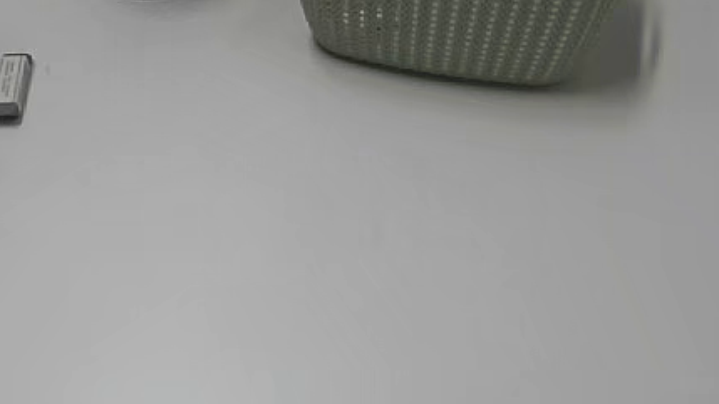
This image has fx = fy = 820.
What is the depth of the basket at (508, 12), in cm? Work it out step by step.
True span ≈ 17.8 cm
Edge pixels: (305, 13), (610, 13)
Span in the image = 610 - 305 = 305 px
Distance = focal length * true span / span in the image = 820 * 17.8 / 305 = 47.9 cm
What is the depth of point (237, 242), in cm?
44.1
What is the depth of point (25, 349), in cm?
40.0
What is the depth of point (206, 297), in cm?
41.9
